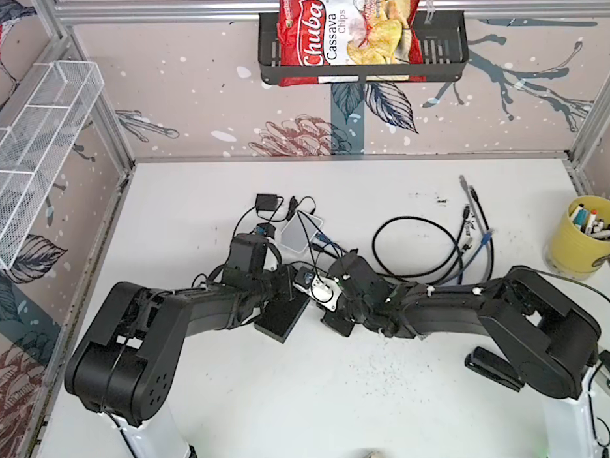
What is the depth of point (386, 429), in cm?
83.2
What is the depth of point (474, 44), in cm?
106.2
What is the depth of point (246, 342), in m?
0.92
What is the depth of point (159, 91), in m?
1.14
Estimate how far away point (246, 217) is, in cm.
78.4
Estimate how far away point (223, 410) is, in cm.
85.9
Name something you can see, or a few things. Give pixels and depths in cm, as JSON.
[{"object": "dark ethernet cable", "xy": [473, 189], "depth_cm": 117.6}, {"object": "red cassava chips bag", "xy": [326, 36], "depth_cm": 91.3}, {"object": "yellow cup with pens", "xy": [591, 229], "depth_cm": 93.9}, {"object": "white wire mesh shelf", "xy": [10, 186], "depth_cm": 77.1}, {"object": "black stapler", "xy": [488, 364], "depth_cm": 85.6}]
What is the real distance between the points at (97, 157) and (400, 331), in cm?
86.3
